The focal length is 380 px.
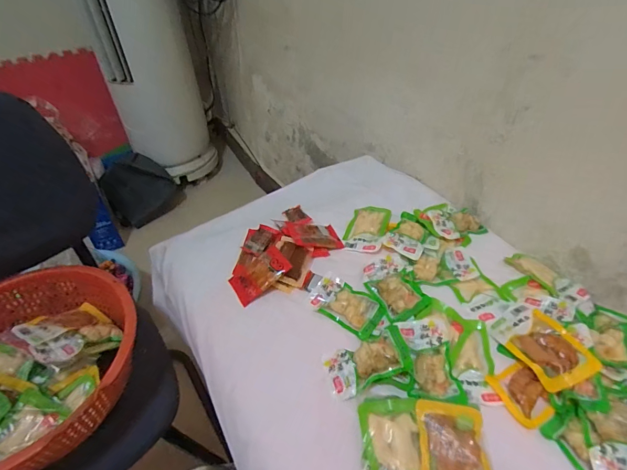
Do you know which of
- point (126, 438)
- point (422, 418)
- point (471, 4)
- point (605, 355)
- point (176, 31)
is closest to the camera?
point (422, 418)

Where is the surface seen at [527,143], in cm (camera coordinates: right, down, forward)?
(37.8, -16.2, 66.6)

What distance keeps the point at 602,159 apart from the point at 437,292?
328 mm

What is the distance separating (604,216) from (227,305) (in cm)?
63.8

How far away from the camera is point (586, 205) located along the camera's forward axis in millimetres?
629

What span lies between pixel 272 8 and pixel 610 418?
133.6 cm

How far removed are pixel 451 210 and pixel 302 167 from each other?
0.71 m

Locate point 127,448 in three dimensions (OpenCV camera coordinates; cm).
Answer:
(-29.0, 33.2, 58.4)

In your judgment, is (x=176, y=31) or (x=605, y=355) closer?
(x=605, y=355)

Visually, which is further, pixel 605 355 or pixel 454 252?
pixel 454 252

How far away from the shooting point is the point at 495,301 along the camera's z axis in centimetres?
63.7

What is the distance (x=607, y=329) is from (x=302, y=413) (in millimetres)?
465

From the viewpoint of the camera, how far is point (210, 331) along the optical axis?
617 millimetres

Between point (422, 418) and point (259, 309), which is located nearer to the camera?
point (422, 418)

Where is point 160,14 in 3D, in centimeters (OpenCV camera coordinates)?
(-58.5, -84.1, 143.4)

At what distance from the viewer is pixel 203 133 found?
5.897ft

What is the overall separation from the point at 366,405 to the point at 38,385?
1.734 feet

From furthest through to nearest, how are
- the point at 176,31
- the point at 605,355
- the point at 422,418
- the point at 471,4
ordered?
the point at 176,31
the point at 471,4
the point at 605,355
the point at 422,418

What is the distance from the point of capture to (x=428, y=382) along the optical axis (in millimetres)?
516

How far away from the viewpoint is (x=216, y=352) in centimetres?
59.4

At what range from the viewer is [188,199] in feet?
5.73

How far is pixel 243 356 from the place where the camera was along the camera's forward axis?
585 mm

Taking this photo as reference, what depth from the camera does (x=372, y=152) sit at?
3.355ft
